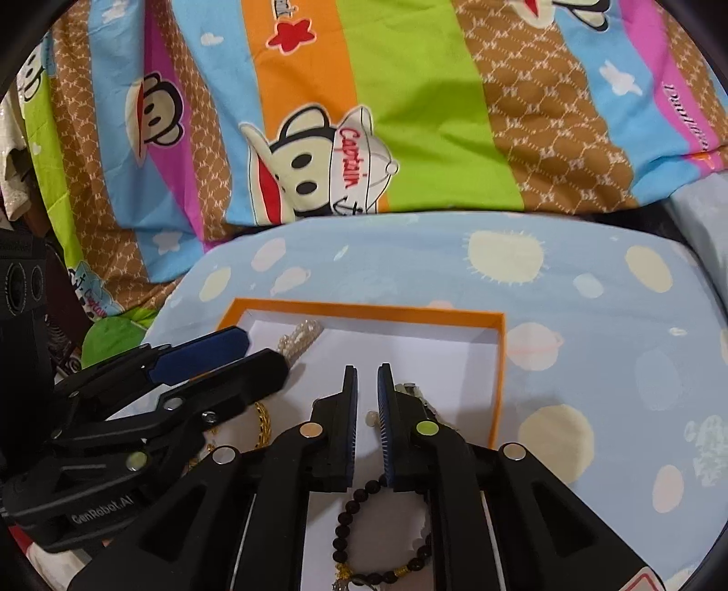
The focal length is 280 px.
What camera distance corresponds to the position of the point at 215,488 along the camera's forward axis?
2.01 inches

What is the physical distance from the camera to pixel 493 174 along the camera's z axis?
0.266 meters

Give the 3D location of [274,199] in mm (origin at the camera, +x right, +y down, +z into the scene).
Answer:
(-128, -151, 364)

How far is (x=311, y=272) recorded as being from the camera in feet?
0.848

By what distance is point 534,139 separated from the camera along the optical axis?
0.217 meters

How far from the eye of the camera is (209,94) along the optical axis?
1.024ft

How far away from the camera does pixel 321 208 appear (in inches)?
12.96

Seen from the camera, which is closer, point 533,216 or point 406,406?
point 406,406

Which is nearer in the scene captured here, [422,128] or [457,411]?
[457,411]

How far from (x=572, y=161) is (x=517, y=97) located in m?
0.095

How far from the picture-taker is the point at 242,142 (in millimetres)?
337

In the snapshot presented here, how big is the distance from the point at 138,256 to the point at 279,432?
52.1 cm

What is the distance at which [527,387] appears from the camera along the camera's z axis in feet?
0.449

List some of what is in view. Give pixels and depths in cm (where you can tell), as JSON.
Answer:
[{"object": "orange tray", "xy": [496, 363]}, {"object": "dark bead bracelet", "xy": [377, 532]}, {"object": "small pale earring", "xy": [371, 417], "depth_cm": 15.7}, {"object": "pearl strand", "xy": [300, 334]}]

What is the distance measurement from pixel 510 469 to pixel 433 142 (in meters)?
0.325

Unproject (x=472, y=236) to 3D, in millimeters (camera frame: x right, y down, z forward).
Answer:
(90, -58, 220)

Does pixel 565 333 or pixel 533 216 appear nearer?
pixel 565 333

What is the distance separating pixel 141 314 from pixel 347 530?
1.934 ft
